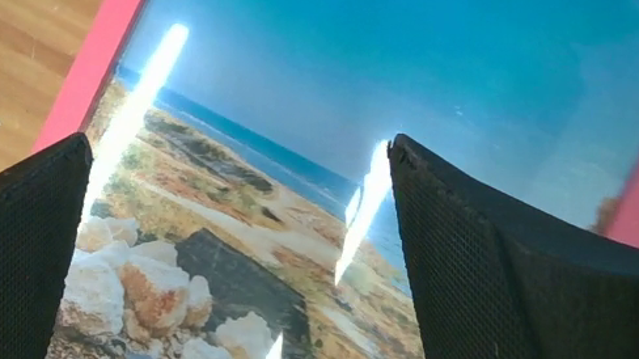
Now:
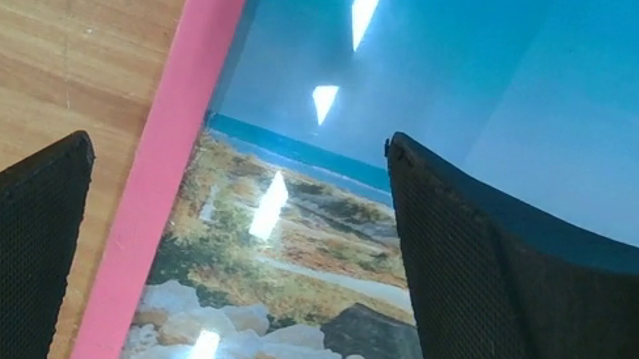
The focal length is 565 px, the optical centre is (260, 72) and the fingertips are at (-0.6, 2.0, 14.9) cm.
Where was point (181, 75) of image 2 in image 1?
[98, 37]
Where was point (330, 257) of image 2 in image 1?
[187, 186]
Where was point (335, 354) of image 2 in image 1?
[185, 272]
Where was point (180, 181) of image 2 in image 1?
[86, 111]
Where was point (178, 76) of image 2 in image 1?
[96, 38]
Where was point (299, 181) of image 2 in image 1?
[170, 121]
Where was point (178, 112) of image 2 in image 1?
[92, 62]
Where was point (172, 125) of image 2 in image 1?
[87, 71]
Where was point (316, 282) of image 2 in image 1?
[175, 205]
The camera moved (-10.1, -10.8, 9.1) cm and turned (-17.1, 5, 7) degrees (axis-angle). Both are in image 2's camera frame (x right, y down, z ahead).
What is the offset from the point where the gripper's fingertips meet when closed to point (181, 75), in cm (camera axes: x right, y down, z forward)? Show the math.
Same point in image 1: (98, 37)
Lens distortion: small
Without the rotation = (98, 37) rotated by (17.1, -5, -7) degrees = (17, -119)
Parallax in y = -119 - 75 = -194 px
Pixels from centre = -119 - 72 = -191 px
Depth = (focal length * move down - pixels from centre * move ahead) / parallax = (565 * (-10.8) - (-191) * 9.1) / (-194) = (-6102 - (-1738.1)) / (-194) = -4363.9 / (-194) = 22.5 cm
Right of the camera = (x - centre x) * depth / focal length = (181 - 260) * 22.5 / 565 = -3.1 cm
Down from the camera = (y - centre y) * depth / focal length = (75 - 72) * 22.5 / 565 = 0.1 cm
From the fingertips = (right, down, depth) - fingertips = (-3.1, 0.1, 22.5) - (-0.6, 2.0, 14.9) = (-2.5, -1.9, 7.6) cm
Between the fingers? no
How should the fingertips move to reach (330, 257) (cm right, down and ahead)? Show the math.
Same point in image 1: (187, 186)
Lens distortion: small
Without the rotation = (187, 186) rotated by (17.1, -5, -7) degrees = (142, 27)
Parallax in y = 27 - 257 = -230 px
Pixels from centre = 27 - 72 = -45 px
Depth = (focal length * move down - pixels from centre * move ahead) / parallax = (565 * (-10.8) - (-45) * 9.1) / (-230) = (-6102 - (-409.5)) / (-230) = -5692.5 / (-230) = 24.8 cm
Right of the camera = (x - centre x) * depth / focal length = (330 - 260) * 24.8 / 565 = 3.1 cm
Down from the camera = (y - centre y) * depth / focal length = (257 - 72) * 24.8 / 565 = 8.1 cm
From the fingertips = (right, down, depth) - fingertips = (3.1, 8.1, 24.8) - (-0.6, 2.0, 14.9) = (3.7, 6.1, 9.9) cm
Between the fingers? no
